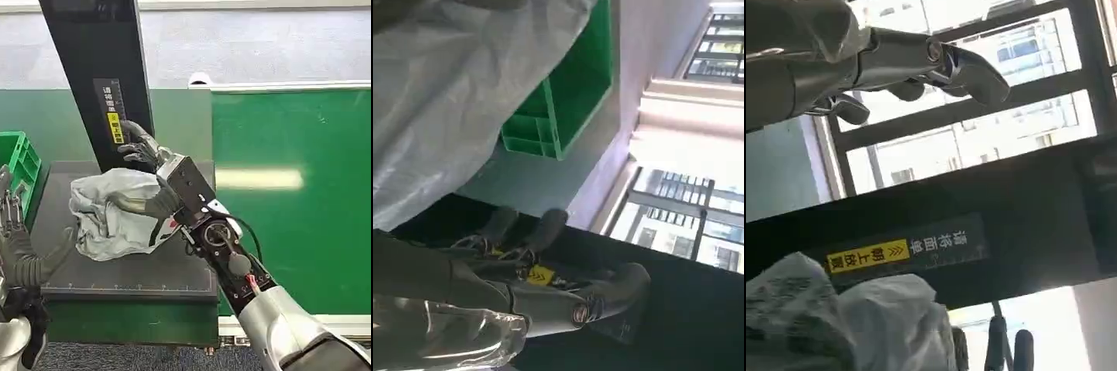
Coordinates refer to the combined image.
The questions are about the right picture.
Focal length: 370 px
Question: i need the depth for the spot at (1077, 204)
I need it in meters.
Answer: 0.349m

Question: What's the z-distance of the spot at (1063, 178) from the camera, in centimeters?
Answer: 35.0cm

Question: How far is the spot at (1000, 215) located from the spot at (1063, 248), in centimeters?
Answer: 6.7cm

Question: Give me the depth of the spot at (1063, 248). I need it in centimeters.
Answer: 34.9cm

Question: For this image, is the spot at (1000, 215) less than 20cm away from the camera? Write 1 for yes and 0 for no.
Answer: 0

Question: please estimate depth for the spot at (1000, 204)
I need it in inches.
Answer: 14.1in

